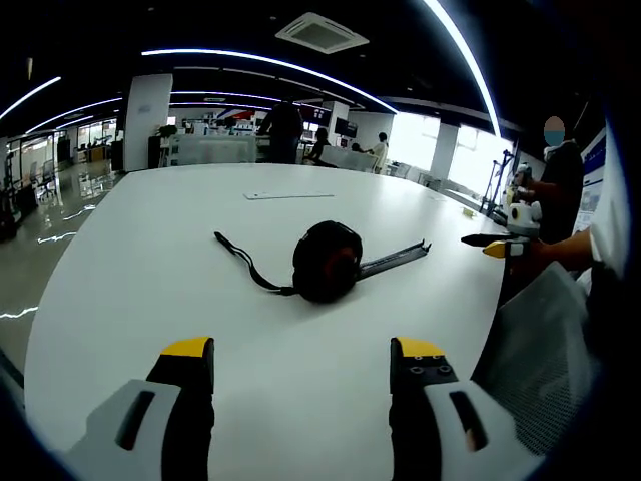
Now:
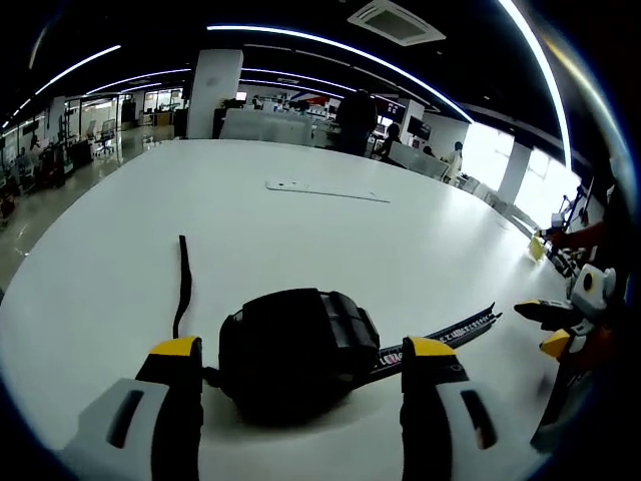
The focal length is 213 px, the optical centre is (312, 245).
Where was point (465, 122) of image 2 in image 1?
[390, 114]
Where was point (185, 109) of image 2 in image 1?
[120, 141]
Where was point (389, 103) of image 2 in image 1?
[315, 109]
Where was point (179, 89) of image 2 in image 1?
[110, 120]
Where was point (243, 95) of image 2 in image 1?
[173, 120]
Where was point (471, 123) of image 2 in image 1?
[396, 114]
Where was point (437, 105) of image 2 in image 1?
[361, 103]
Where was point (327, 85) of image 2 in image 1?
[253, 99]
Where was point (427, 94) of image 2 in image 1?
[352, 94]
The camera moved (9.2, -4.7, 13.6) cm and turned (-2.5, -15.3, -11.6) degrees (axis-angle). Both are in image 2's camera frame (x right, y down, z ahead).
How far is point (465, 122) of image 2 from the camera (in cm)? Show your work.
In image 1: (390, 114)
Lens distortion: too large to triangulate
Depth ~ 417.1 cm
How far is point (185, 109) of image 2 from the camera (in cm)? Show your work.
In image 1: (120, 141)
Lens distortion: too large to triangulate
Depth ~ 353.7 cm
